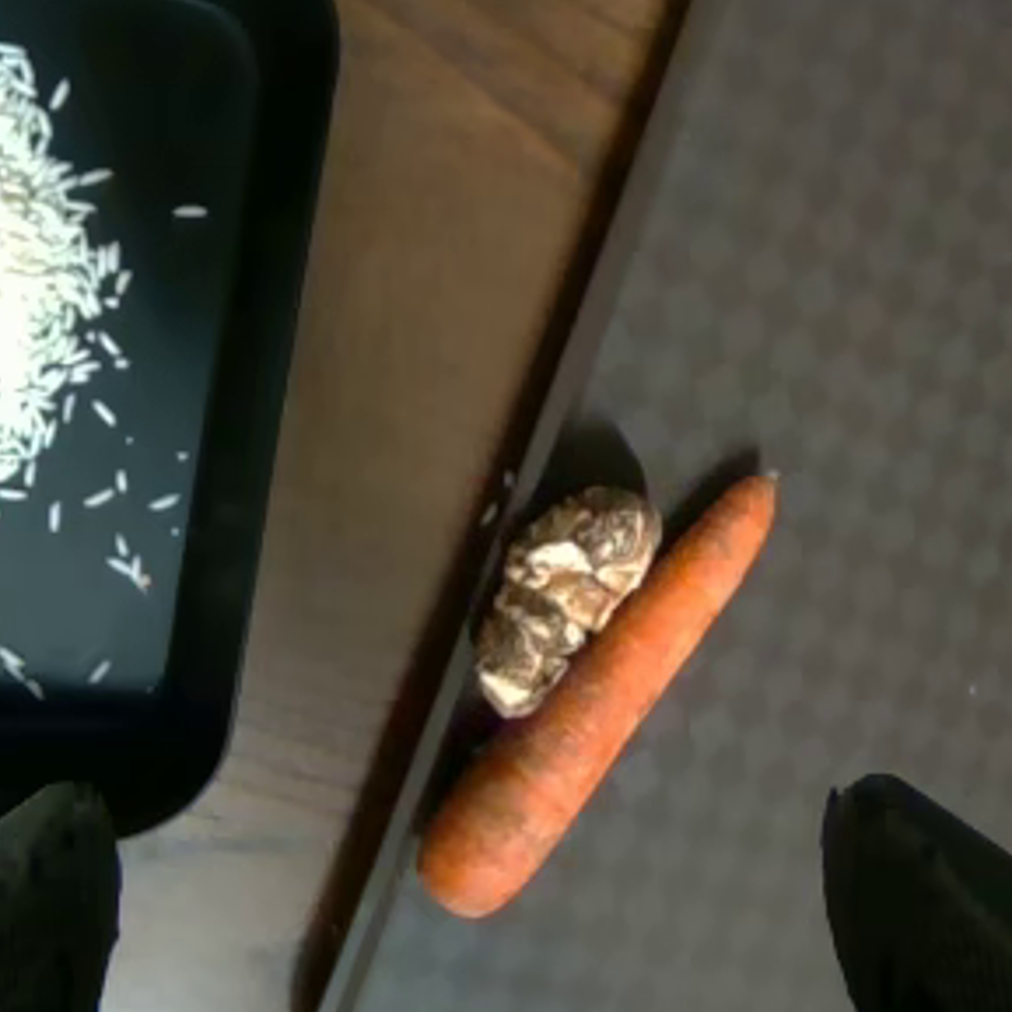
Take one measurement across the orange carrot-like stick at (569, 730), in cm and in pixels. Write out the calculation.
Physical size ≈ 13.1 cm
Opposite edges: (442, 901), (759, 478)
Size in pixels = √((759 - 442)² + (901 - 478)²) = 529 px
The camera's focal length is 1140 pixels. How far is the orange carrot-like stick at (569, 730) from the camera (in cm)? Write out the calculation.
Depth = focal length × physical size / size in pixels = 1140 × 13.1 / 529 = 28.2 cm
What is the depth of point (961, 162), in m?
0.325
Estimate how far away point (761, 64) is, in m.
0.299
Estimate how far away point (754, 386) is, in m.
0.309
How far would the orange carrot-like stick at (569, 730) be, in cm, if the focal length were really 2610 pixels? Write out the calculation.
Depth = focal length × physical size / size in pixels = 2610 × 13.1 / 529 = 64.6 cm
